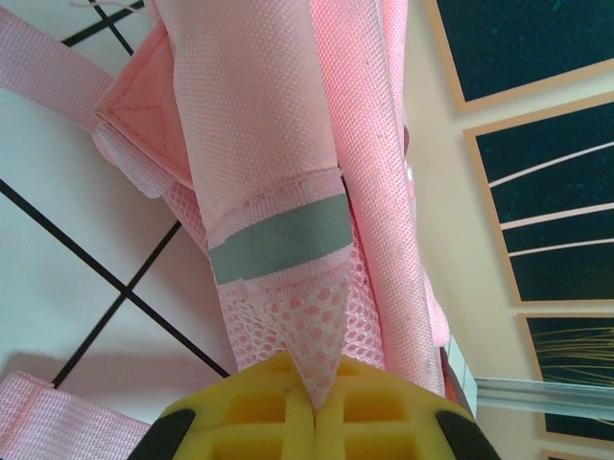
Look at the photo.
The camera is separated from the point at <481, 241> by 53cm.
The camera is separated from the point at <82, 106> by 18cm.
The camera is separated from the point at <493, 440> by 72cm.
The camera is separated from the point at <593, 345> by 61cm.
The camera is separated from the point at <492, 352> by 71cm.
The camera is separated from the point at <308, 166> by 7cm.
